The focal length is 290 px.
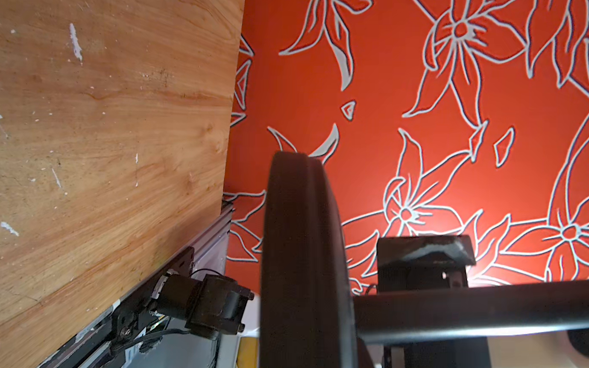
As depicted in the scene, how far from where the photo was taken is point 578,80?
576 millimetres

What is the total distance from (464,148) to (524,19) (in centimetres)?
26.9

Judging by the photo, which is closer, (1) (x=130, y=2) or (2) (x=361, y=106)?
(1) (x=130, y=2)

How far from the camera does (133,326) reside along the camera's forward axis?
0.45m

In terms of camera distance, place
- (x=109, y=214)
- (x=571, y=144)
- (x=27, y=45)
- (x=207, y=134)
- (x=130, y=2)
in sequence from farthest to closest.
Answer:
(x=571, y=144), (x=207, y=134), (x=109, y=214), (x=130, y=2), (x=27, y=45)

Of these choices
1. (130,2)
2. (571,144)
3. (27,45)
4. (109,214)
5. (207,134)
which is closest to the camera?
(27,45)

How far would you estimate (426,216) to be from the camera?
694mm

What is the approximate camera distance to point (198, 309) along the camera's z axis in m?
0.47

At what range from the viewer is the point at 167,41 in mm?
394

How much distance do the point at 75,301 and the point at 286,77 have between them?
556mm

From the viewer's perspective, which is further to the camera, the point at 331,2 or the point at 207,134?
the point at 331,2

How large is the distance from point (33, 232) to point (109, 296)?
0.490 ft

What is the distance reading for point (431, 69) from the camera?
62.9cm

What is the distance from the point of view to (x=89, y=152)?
1.021ft

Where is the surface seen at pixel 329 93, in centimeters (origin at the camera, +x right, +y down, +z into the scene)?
(8.4, -20.1, 68.2)

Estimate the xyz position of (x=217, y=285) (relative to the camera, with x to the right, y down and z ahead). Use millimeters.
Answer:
(-128, 160, 490)

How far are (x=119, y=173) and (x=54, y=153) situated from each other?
0.08 meters

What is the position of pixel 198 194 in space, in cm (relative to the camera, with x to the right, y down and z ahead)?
(-18.5, 1.9, 58.0)

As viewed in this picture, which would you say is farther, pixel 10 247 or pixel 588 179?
pixel 588 179

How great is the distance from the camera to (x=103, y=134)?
1.065ft

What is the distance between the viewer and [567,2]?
55.5cm

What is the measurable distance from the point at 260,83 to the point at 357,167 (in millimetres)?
306

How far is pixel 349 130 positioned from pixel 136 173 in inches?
18.35
